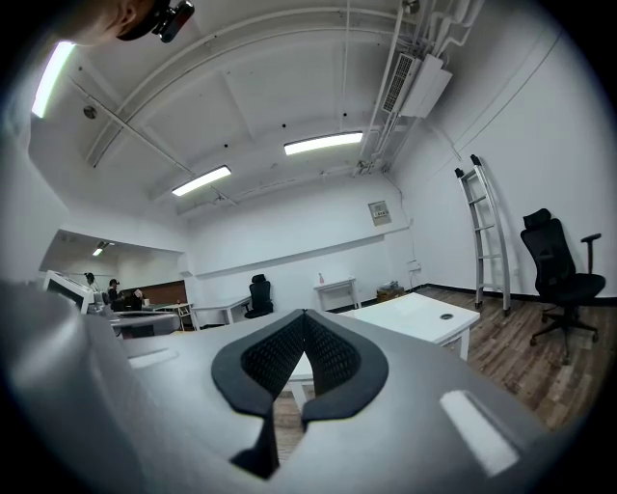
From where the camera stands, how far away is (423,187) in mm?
2057

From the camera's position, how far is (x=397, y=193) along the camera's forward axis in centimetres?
282.8

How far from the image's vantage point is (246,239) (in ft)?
9.769

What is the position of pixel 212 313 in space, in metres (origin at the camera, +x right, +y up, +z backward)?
(-2.337, -1.712, -2.876)

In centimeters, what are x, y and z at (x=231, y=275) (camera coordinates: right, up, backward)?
(-174.8, -75.5, -295.8)

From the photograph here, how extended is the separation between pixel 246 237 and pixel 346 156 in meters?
2.684

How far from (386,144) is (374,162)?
0.483 metres

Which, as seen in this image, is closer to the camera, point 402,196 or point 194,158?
point 194,158

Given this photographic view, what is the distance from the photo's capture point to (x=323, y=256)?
286.6cm

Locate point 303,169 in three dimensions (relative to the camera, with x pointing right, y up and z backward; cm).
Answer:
(-13.8, 143.0, -268.3)

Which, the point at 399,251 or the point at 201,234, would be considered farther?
the point at 201,234

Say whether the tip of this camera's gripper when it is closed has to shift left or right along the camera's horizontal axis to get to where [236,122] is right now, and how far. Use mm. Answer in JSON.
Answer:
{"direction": "left", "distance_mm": 1025}

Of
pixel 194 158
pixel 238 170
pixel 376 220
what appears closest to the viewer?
pixel 194 158

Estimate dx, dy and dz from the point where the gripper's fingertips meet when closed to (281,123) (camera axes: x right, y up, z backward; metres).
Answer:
(-0.423, 1.790, -1.663)

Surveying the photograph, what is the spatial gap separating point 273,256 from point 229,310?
129.7 cm

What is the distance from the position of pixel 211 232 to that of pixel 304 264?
7.728ft

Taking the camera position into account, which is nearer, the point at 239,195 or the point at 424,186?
the point at 424,186

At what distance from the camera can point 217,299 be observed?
2902 millimetres

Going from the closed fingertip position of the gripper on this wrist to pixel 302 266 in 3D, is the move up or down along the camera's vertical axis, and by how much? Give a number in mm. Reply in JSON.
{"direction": "down", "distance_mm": 452}

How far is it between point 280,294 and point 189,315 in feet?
7.931

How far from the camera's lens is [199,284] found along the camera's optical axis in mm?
3000

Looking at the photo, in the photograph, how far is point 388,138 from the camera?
81.08 inches

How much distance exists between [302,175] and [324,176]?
456mm

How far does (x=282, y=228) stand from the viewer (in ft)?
9.661

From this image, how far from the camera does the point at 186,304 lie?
2646 millimetres

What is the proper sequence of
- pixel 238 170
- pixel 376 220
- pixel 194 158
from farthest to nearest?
pixel 376 220 → pixel 238 170 → pixel 194 158

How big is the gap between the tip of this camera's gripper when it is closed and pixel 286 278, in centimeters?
288.7
